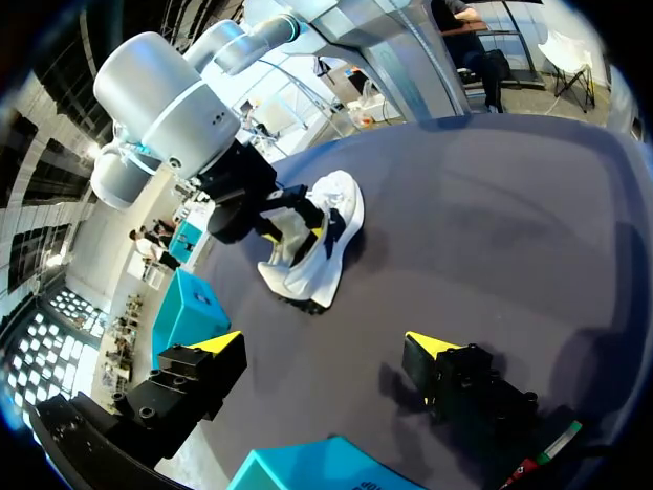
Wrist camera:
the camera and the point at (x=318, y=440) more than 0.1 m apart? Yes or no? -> yes
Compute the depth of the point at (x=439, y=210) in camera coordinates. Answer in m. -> 0.311
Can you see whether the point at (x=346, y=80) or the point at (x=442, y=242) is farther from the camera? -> point at (x=346, y=80)
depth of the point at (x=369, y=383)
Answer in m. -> 0.242
